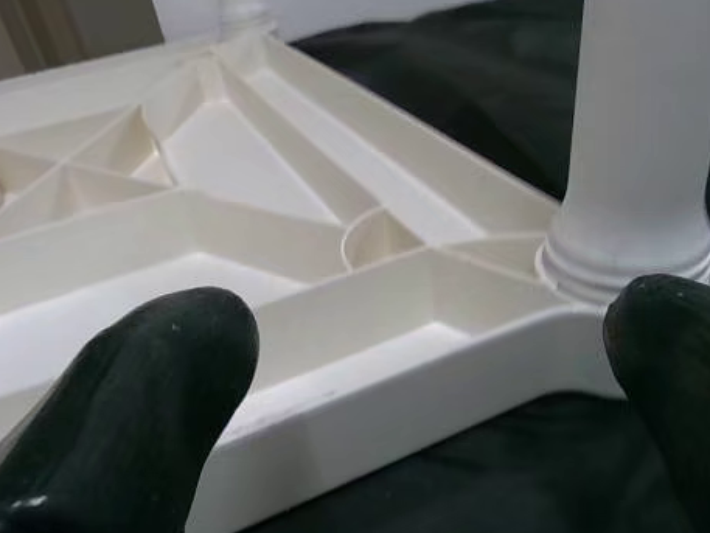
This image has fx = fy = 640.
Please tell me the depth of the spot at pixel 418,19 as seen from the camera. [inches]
roughly 22.4 in
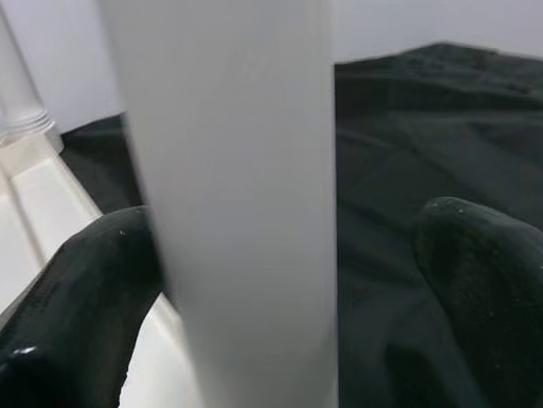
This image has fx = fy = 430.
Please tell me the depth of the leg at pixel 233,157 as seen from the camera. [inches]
roughly 2.6 in
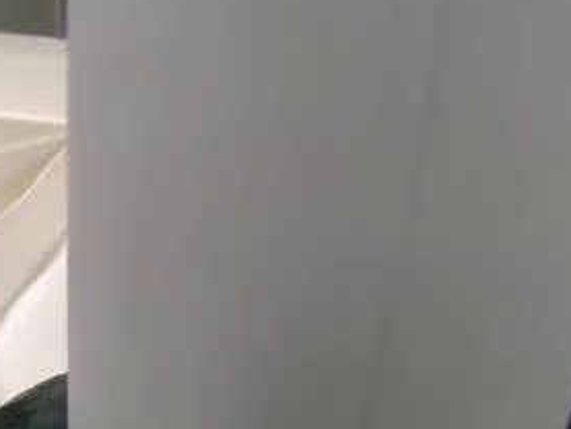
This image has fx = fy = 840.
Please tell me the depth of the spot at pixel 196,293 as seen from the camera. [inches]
roughly 2.2 in
